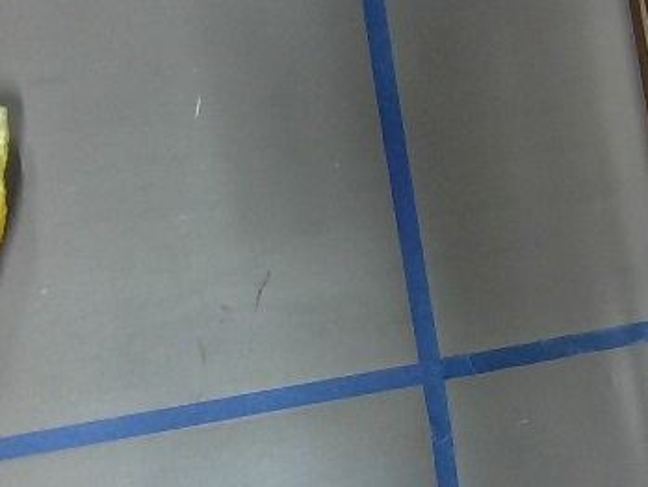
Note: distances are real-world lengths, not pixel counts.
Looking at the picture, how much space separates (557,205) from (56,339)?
0.759 feet

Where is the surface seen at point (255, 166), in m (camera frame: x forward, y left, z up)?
(0.384, 0.030, 0.034)

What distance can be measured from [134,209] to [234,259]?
48 millimetres

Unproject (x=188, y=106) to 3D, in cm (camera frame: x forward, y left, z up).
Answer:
(38.1, 5.9, 6.0)

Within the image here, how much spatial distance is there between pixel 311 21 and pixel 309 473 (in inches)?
7.97

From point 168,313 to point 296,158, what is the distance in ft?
0.290

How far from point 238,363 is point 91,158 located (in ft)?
0.360

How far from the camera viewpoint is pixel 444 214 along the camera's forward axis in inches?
15.31

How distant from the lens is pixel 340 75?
383mm

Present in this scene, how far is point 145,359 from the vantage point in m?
0.387

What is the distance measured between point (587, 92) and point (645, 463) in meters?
0.178

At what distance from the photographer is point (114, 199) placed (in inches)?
15.04

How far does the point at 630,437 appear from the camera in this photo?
1.312 ft

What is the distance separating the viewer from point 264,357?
15.34 inches

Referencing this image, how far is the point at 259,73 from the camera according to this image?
0.381 meters

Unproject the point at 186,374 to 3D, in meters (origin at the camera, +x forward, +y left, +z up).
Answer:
(0.389, 0.060, -0.058)

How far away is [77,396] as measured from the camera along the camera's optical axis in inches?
15.24

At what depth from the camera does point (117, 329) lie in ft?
1.266
